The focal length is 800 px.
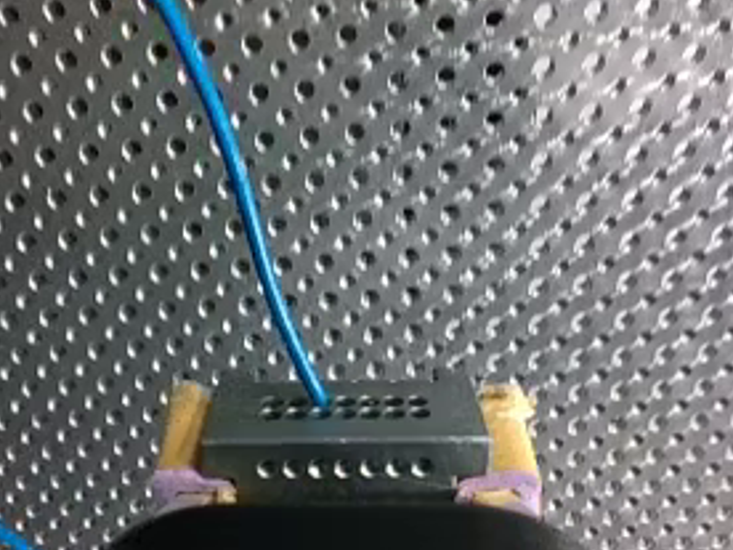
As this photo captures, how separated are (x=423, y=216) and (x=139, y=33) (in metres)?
0.145

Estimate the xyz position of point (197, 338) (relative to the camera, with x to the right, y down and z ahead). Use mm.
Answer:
(-84, 32, 395)

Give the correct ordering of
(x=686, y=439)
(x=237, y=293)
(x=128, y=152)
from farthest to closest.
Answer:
(x=686, y=439)
(x=237, y=293)
(x=128, y=152)

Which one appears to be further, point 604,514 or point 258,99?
point 604,514

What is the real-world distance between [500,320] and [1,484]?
0.945ft

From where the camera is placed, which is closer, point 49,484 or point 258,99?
point 258,99

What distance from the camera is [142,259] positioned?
378 mm

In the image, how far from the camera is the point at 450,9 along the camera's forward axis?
32.8cm

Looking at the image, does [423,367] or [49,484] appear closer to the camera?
[423,367]

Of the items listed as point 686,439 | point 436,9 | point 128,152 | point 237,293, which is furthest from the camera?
point 686,439

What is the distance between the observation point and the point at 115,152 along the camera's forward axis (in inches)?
14.00

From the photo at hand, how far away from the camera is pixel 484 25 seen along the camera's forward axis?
0.330 metres

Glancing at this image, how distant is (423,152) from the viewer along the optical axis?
0.355 meters

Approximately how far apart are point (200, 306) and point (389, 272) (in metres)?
0.094

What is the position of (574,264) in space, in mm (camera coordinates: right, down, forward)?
(96, -5, 374)

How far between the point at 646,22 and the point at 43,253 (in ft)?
0.935

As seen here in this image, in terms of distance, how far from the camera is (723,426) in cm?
41.0

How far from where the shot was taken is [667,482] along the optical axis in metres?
0.425

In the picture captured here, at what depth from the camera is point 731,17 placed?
1.075ft

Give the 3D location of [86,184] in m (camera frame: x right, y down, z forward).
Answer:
(-0.128, -0.041, 0.362)

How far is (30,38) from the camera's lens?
0.336 m

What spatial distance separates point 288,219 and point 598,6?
6.20 inches

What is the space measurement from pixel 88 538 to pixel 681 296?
34.4 cm
